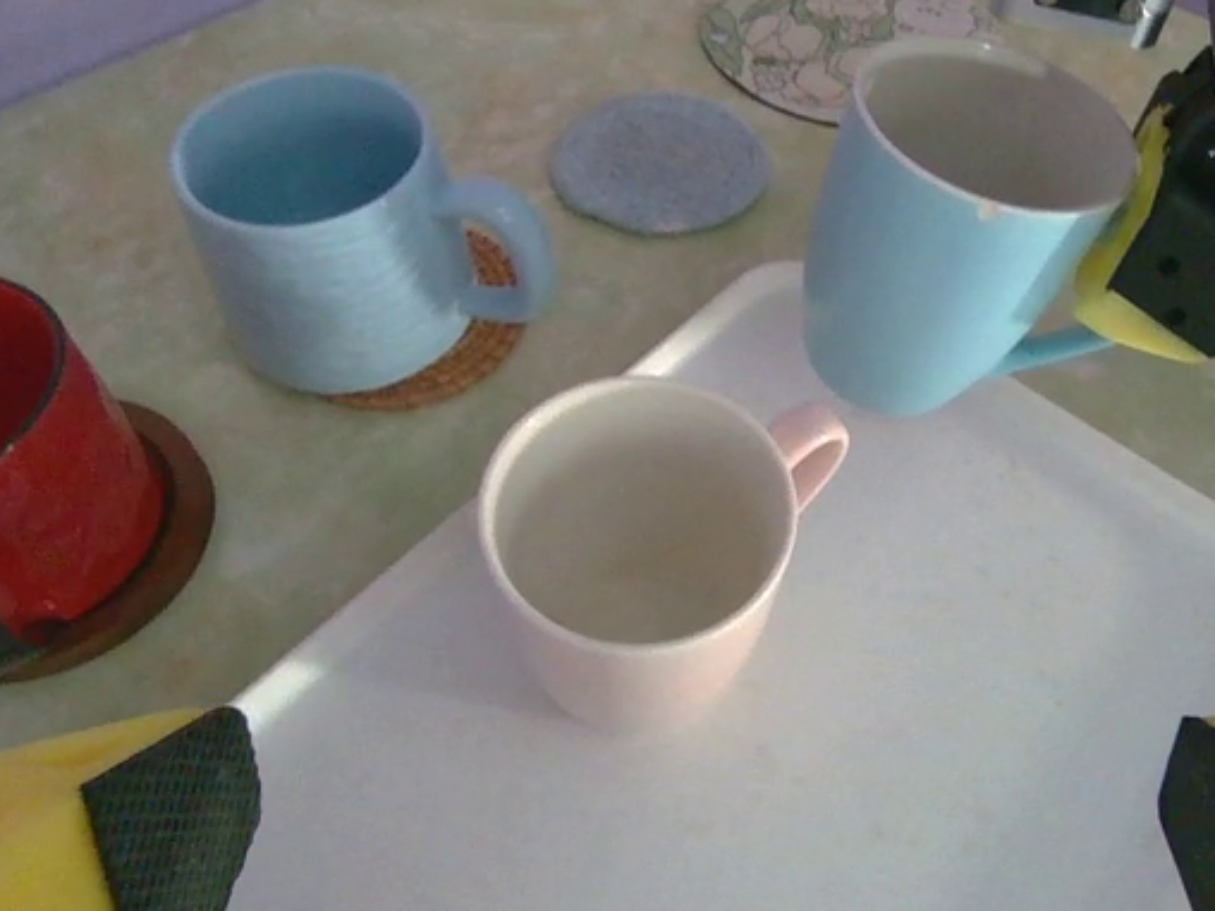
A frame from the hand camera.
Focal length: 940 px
> Can you estimate how wide the light blue cup actually is? Roughly is fine. Write numbers in words.
seventy-four millimetres
> I'm trying to figure out if the tray or the light blue cup is closer to the camera. Which?
the light blue cup
> Okay, and how long is the light blue cup? Roughly is fine. Write numbers in words.
one hundred fourteen millimetres
